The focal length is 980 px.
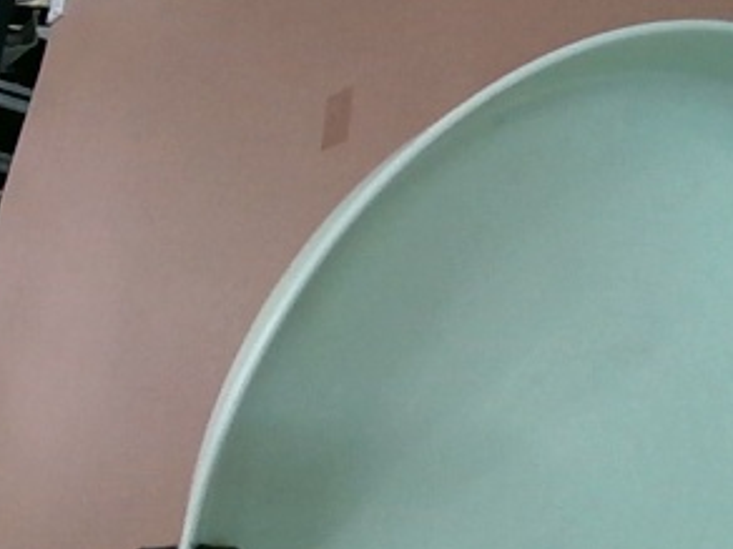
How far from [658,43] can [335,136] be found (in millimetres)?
332

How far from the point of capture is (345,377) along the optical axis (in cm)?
15.4

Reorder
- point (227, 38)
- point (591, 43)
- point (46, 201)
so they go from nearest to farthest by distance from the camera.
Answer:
1. point (591, 43)
2. point (227, 38)
3. point (46, 201)

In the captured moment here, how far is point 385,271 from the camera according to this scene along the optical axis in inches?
6.01

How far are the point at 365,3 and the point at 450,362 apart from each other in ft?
1.179

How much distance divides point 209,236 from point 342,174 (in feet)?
0.459

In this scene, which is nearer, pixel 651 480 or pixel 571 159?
pixel 571 159

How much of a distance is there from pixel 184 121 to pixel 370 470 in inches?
20.61

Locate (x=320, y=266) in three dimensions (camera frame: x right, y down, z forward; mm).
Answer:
(-7, -1, 146)

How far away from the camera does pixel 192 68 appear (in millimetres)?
666

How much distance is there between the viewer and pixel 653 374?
0.608 ft

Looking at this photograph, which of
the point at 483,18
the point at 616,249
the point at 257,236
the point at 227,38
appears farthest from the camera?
the point at 227,38

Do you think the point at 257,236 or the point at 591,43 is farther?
the point at 257,236

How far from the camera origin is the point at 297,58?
538 mm

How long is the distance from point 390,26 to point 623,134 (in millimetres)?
315

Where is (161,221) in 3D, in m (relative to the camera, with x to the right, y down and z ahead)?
(-0.139, -0.036, 0.646)

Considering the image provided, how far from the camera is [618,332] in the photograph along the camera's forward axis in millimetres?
180

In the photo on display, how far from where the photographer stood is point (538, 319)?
172 millimetres

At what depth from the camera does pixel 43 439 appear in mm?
749

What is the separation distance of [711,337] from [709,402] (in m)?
0.013

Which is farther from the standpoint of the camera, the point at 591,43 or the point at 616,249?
the point at 616,249

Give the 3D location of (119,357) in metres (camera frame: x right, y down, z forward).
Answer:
(-0.170, 0.057, 0.655)

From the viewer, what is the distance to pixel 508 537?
18.0cm
